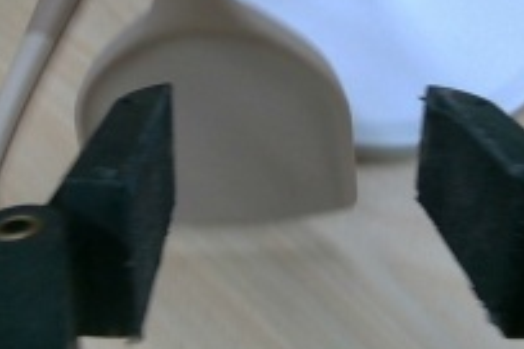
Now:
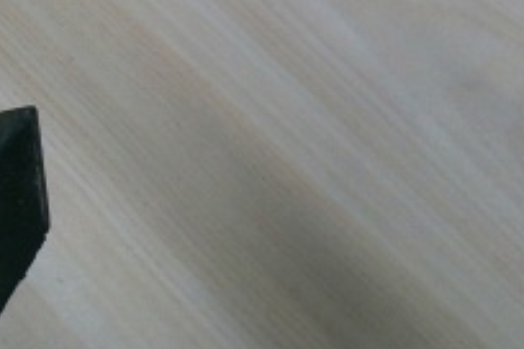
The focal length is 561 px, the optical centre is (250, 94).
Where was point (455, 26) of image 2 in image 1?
hidden
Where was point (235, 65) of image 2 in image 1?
[325, 348]
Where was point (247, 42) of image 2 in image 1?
[334, 325]
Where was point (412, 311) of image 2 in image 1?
out of view
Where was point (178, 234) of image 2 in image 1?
out of view
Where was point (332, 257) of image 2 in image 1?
out of view
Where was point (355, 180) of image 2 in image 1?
out of view
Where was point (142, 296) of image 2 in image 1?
out of view
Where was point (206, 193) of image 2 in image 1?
out of view
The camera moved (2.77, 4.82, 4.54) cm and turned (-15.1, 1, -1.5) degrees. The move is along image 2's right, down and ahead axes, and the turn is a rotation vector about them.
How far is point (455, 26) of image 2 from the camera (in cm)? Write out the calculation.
Same point in image 1: hidden, so can't triangulate
Depth ≈ 18.5 cm
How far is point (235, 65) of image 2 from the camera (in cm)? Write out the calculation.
Same point in image 1: (325, 348)
Lens distortion: small
Without the rotation = (325, 348) rotated by (15.1, -1, 1.5) degrees = (305, 187)
Shift in y = 187 − 65 = 122 px
Pixels from centre = 187 − 94 = 93 px
Depth = (focal length × move down − pixels from centre × move ahead) / shift = (561 × 4.82 − 93 × 4.54) / 122 = (2704.02 − 422.22) / 122 = 2281.8 / 122 = 18.7 cm
